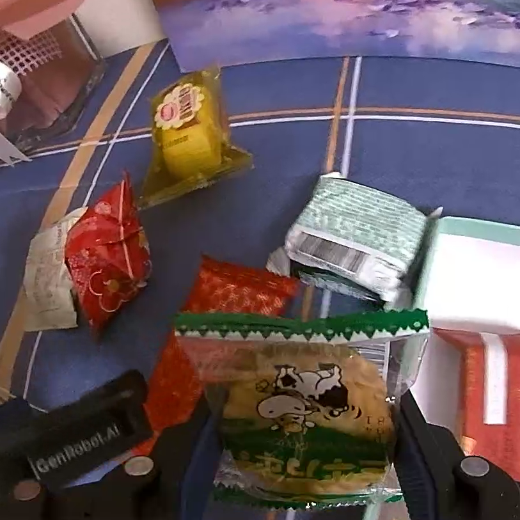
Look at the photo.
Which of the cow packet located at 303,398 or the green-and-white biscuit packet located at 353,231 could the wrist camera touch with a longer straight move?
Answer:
the green-and-white biscuit packet
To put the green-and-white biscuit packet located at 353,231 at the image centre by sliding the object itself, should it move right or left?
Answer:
left
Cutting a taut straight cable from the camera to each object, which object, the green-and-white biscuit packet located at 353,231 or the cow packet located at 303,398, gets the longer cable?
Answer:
the green-and-white biscuit packet
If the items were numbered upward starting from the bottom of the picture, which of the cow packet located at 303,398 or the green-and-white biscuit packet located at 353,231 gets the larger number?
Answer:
the green-and-white biscuit packet
